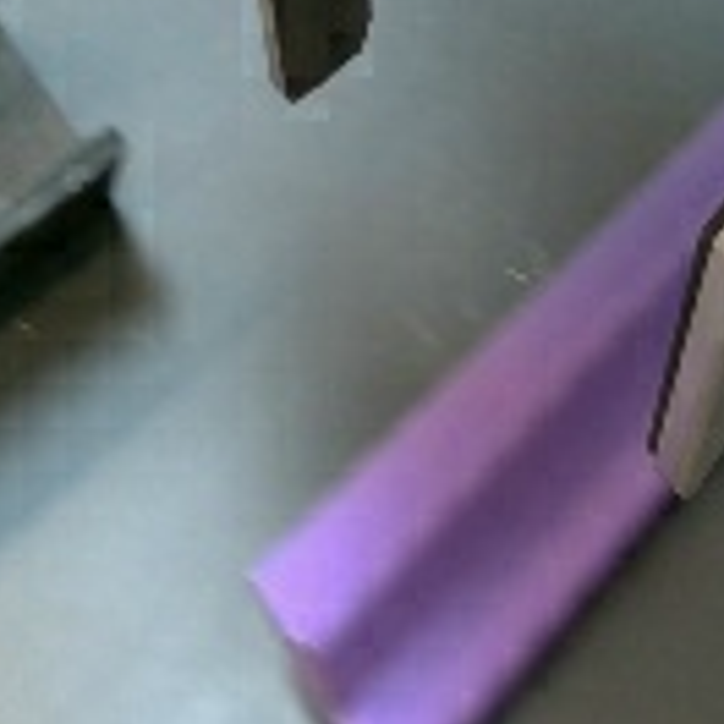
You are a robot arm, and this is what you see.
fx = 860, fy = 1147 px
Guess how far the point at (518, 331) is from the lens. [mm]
183 mm
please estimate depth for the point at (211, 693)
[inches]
7 in
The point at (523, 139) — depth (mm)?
245 mm
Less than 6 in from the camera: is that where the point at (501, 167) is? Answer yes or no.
no
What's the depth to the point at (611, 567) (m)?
0.16 m
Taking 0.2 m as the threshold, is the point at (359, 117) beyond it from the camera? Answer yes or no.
yes
